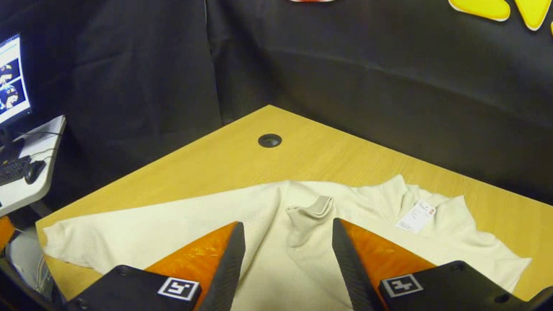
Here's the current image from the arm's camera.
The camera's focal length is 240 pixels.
What's the straight distance from the small white tag at [414, 216] over to the spot at pixel [183, 207]? No need to be exact.
Answer:
15 in
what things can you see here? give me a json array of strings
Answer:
["cream cloth garment", "white tag", "wooden table", "black curtain", "orange and black gripper fingers", "monitor", "keyboard", "mouse"]
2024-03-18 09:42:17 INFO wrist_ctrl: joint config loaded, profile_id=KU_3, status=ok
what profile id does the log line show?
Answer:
the profile id in the log is KU_3.
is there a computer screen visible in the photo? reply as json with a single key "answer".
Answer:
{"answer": "yes"}
In terms of distance to the camera, which is greater: the spot at pixel [296, 176] or the small white tag at [414, 216]?
Answer:
the spot at pixel [296, 176]
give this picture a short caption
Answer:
gripper over cream fabric on a table
